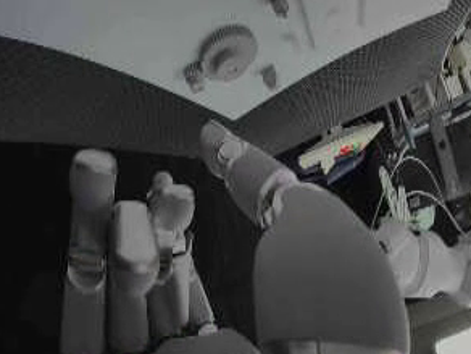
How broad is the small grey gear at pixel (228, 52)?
0.057 m.
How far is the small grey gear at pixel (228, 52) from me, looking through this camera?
0.187 m.
